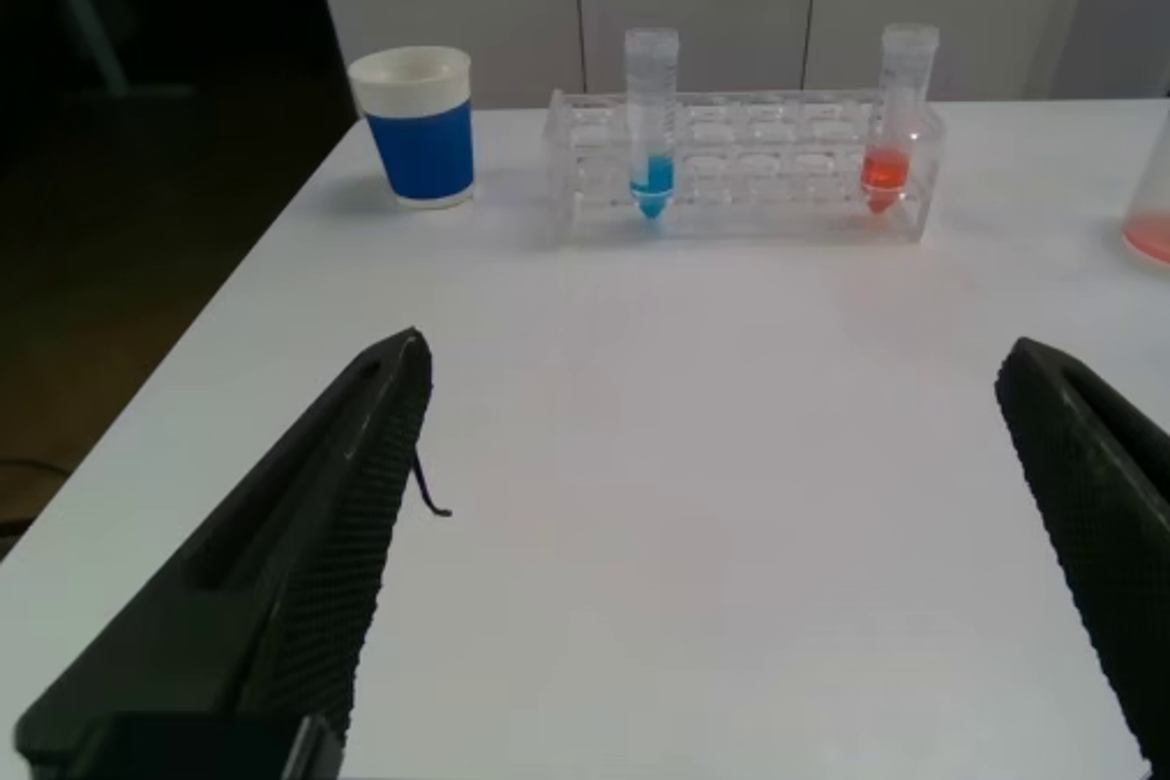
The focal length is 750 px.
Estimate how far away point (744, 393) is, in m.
0.369
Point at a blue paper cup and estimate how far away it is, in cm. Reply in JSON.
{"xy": [409, 79], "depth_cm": 50.6}
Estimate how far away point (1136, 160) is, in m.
0.557
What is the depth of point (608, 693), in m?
0.256
